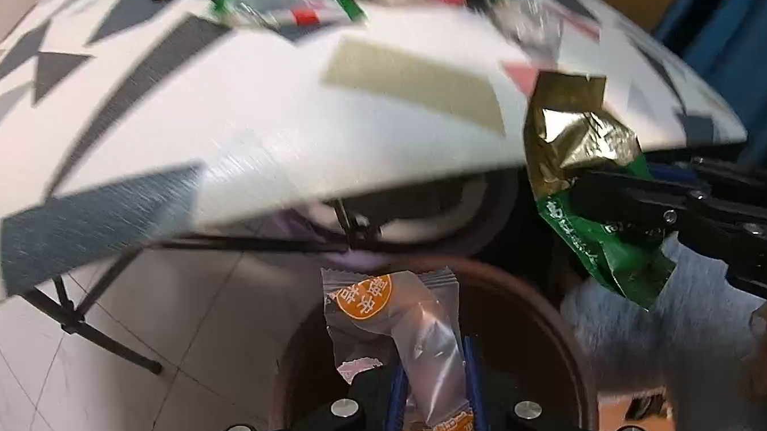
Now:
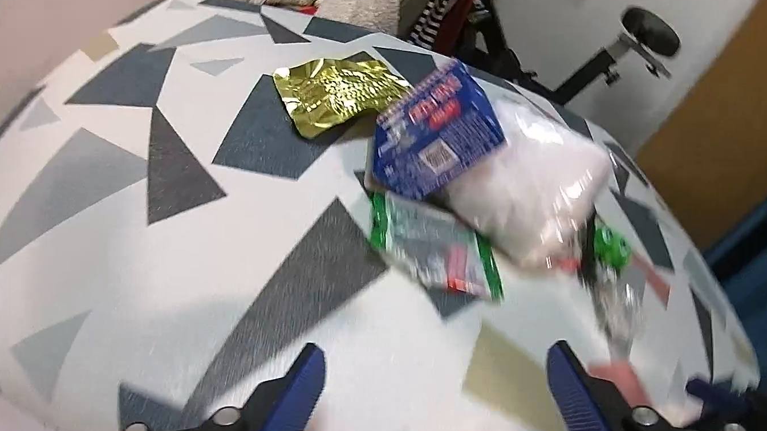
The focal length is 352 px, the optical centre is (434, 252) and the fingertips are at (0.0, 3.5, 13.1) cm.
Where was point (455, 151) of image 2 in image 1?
out of view
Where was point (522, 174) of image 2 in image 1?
out of view
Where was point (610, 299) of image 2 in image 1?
[510, 14]
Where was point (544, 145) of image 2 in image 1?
out of view
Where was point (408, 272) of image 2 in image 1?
[254, 25]
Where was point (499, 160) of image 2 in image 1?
out of view
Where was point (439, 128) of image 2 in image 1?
out of view
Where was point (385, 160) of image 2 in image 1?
out of view
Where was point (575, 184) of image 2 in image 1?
out of view
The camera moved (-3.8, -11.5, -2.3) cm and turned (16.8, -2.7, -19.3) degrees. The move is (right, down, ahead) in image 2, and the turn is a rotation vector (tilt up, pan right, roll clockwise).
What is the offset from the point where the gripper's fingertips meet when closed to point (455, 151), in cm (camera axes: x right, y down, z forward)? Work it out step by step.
In image 1: out of view, so can't triangulate
Estimated depth ≈ 21.6 cm
Right of the camera ≈ 1.4 cm
Down from the camera ≈ -6.4 cm
Offset = (right, down, depth) − fingertips = (1.4, -6.4, 21.6) − (0.0, 3.5, 13.1) = (1.4, -9.9, 8.5) cm
Between the fingers? no
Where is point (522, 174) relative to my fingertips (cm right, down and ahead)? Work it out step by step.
In image 1: out of view, so can't triangulate
Estimated depth ≈ 22.9 cm
Right of the camera ≈ 6.0 cm
Down from the camera ≈ -5.3 cm
Offset = (right, down, depth) − fingertips = (6.0, -5.3, 22.9) − (0.0, 3.5, 13.1) = (6.0, -8.8, 9.8) cm
Between the fingers? no
